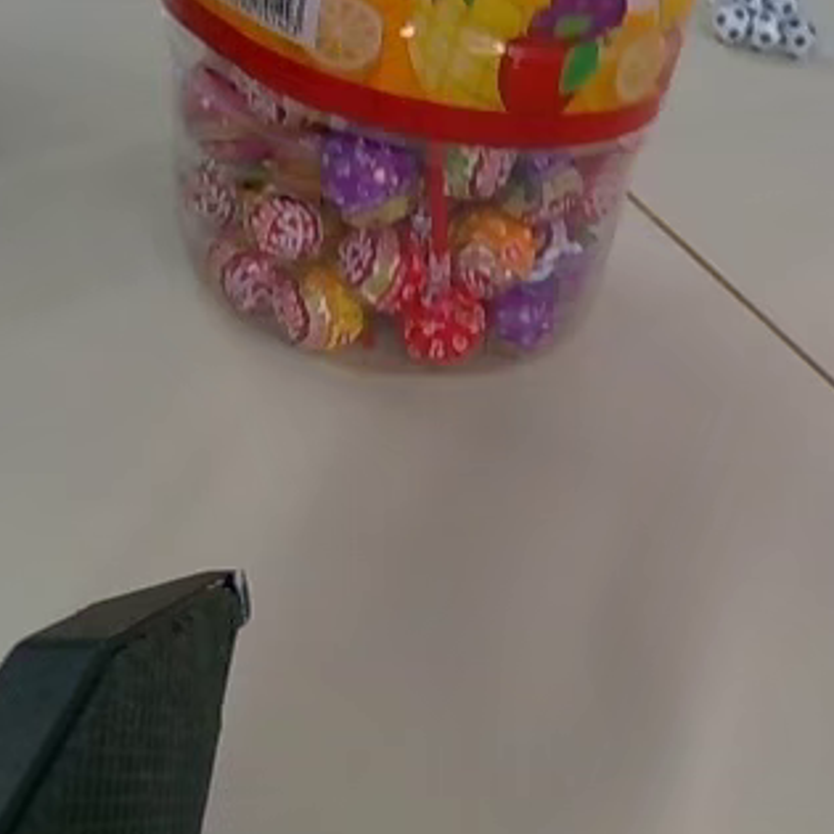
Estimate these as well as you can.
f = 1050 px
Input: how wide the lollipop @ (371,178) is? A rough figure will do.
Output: Probably around 0.02 meters.
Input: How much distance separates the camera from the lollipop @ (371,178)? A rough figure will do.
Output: That's 0.25 meters.
